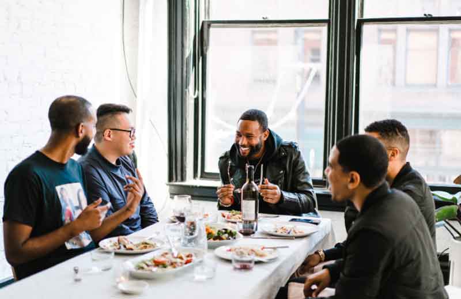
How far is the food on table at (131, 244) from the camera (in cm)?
220.1
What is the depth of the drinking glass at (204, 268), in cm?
187.0
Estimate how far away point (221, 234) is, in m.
2.373
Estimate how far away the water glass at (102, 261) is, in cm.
197.9
